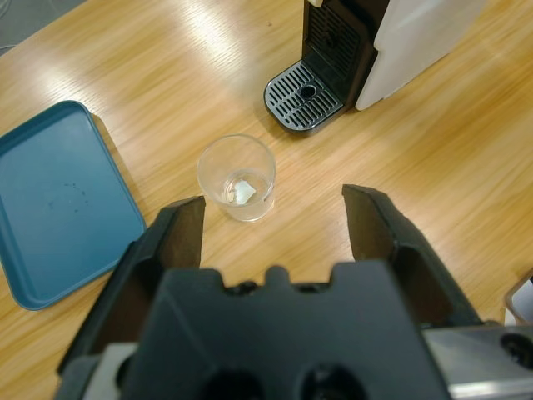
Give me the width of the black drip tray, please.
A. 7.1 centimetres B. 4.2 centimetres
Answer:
A. 7.1 centimetres
